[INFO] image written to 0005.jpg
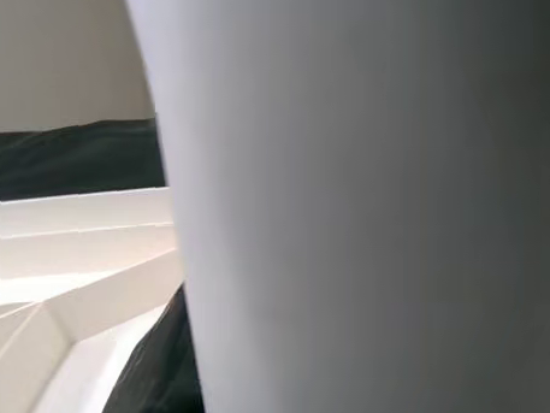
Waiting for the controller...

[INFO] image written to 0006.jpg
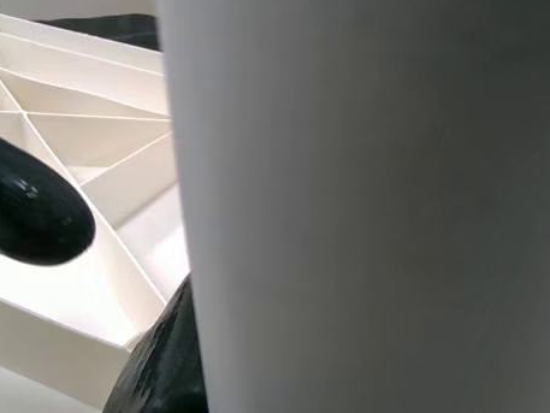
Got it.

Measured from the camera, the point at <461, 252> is 0.050 m away.
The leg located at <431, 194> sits 0.048 m from the camera.
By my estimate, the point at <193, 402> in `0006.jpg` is 0.063 m from the camera.
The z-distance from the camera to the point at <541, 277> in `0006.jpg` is 0.051 m.
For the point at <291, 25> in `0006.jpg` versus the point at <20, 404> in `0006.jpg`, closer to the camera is the point at <291, 25> in `0006.jpg`.
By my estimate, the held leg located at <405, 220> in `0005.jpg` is 0.046 m from the camera.
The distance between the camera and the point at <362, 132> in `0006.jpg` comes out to 0.047 m.
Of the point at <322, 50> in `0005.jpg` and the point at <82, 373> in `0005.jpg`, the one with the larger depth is the point at <82, 373> in `0005.jpg`.
